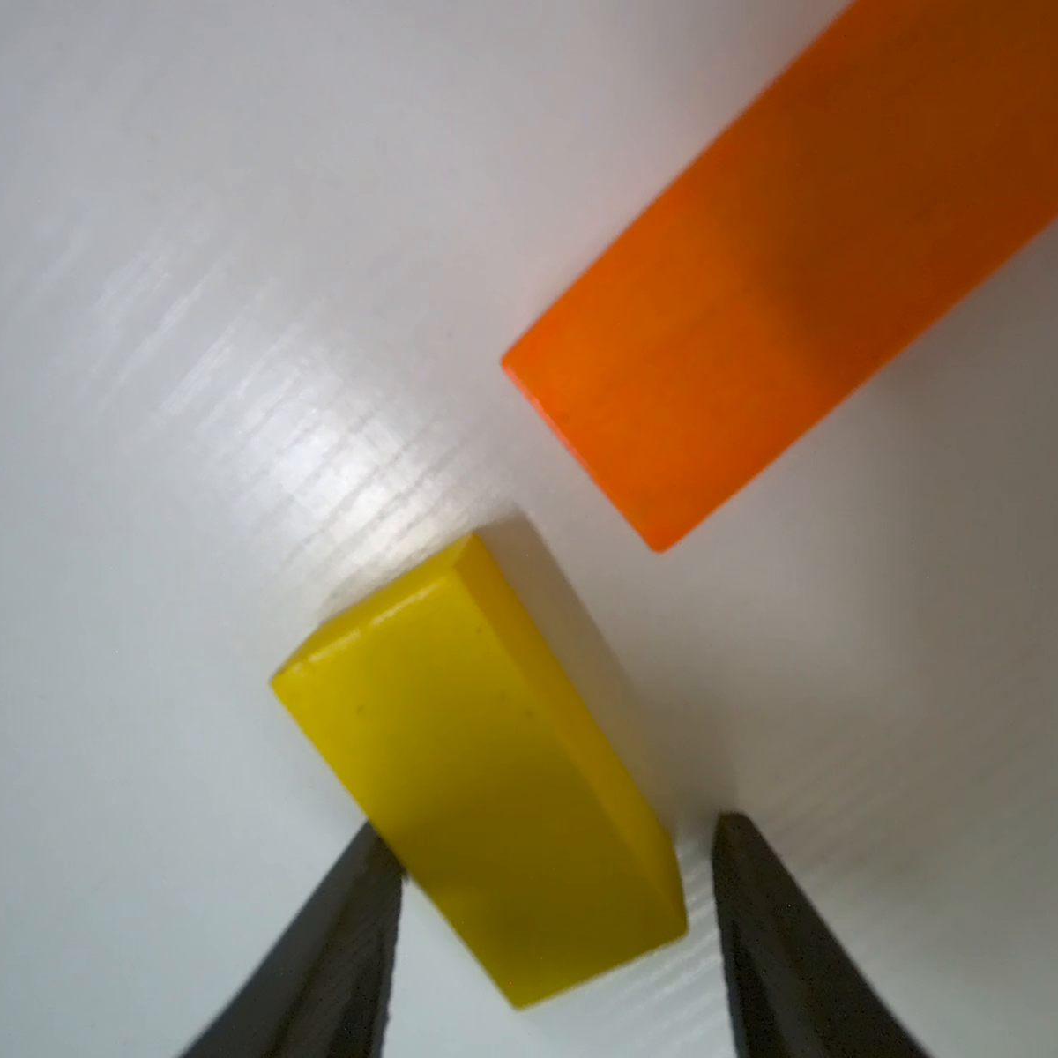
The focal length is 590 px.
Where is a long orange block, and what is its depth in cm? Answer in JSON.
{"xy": [869, 248], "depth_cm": 6.2}
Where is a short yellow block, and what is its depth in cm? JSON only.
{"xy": [474, 761], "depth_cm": 7.4}
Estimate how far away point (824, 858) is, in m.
0.096
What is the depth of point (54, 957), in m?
0.103
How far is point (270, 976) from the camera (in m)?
0.067
